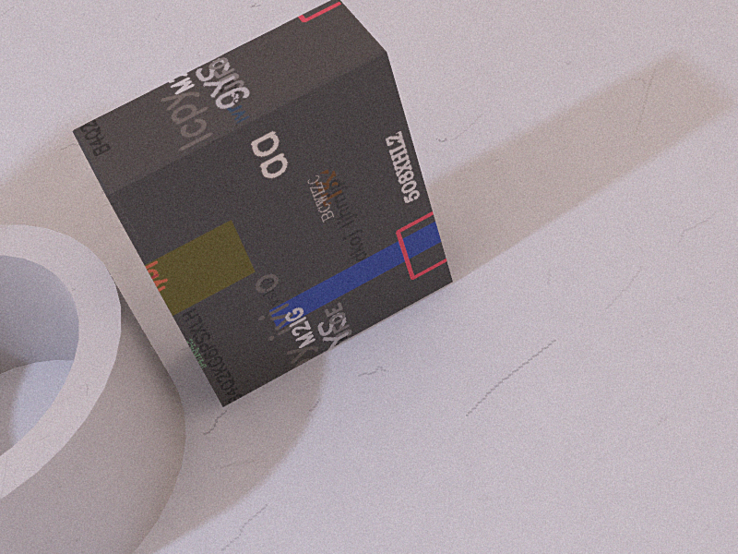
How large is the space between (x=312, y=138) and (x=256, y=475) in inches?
3.64

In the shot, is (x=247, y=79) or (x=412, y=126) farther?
(x=412, y=126)

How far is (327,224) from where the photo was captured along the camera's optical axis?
1.090 ft

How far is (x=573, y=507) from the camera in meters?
0.31

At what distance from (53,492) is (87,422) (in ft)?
0.06

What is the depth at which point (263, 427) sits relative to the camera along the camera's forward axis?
0.35m

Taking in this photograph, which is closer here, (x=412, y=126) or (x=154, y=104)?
(x=154, y=104)

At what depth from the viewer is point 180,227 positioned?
12.25 inches

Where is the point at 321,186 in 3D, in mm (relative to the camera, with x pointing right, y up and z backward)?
(-12, 23, -323)

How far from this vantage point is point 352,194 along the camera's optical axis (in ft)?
1.08

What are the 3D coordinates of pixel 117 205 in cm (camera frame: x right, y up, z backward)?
(-5.8, 1.7, -29.9)

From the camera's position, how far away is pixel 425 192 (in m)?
0.34

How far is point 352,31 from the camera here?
0.31m

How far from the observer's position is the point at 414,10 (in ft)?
1.49

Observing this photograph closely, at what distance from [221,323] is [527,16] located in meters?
0.17

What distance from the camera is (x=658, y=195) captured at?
372 mm

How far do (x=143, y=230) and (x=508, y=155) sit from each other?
0.444ft

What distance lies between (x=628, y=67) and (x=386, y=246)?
0.381 feet

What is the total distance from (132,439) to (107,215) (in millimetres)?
120

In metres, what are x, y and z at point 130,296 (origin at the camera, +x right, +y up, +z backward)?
(-0.073, -0.006, -0.396)
